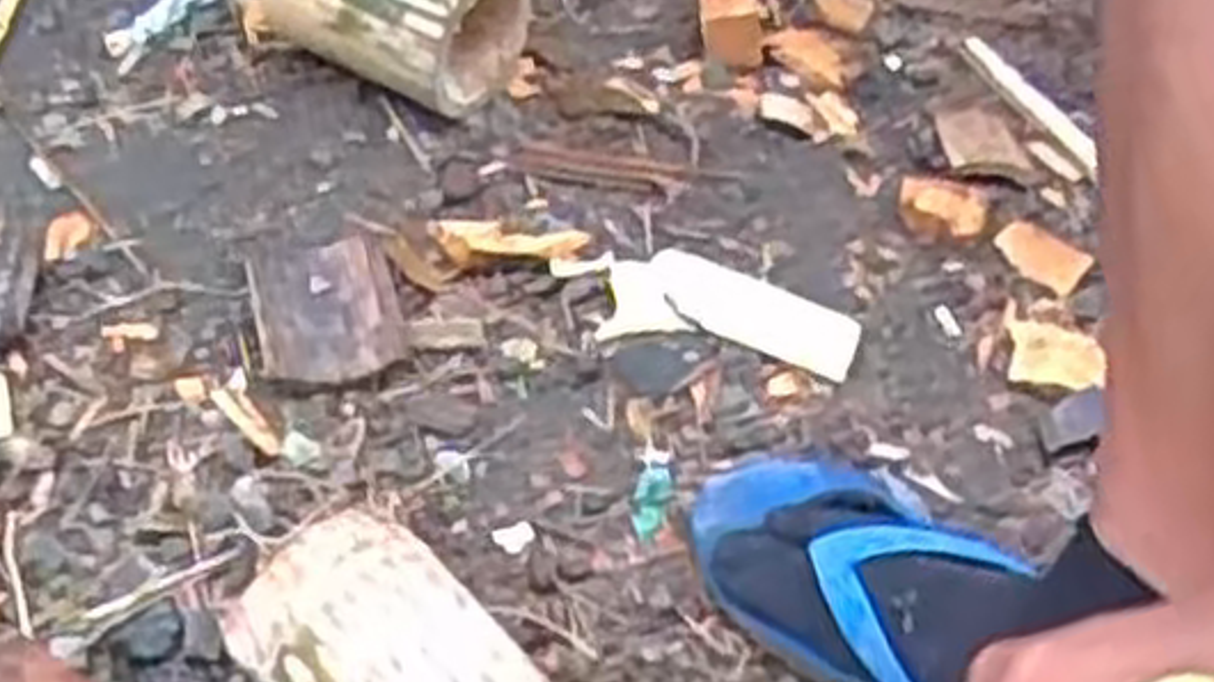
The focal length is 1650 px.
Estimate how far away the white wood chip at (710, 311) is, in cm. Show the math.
Edge pixels: (557, 276), (861, 330)
Real size ≈ 16.3 cm
Size in the image = √((861 - 557)² + (330 - 276)²) = 309 px
Depth = focal length · real size / size in the image = 1650 · 16.3 / 309 = 87.0 cm
